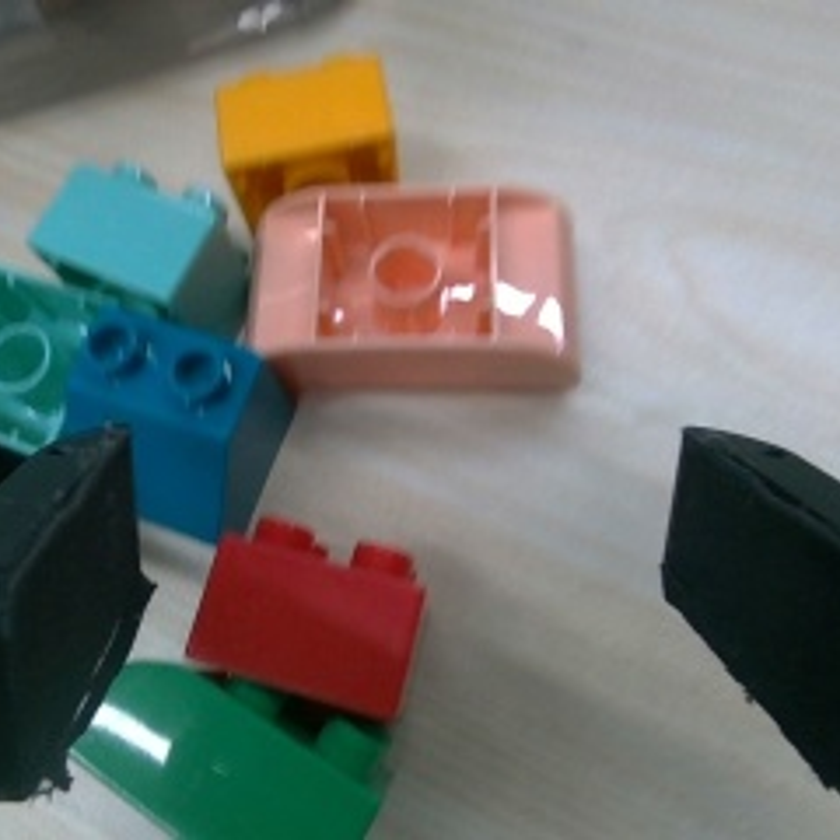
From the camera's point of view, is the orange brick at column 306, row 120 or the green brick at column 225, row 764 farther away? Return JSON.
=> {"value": "orange brick"}
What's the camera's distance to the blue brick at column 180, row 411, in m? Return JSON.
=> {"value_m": 0.125}
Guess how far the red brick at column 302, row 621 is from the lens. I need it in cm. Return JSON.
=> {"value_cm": 10.9}
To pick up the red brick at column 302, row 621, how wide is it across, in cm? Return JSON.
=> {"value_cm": 1.9}
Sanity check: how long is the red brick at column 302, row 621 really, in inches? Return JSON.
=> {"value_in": 1.2}
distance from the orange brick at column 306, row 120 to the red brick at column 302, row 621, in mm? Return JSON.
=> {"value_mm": 87}
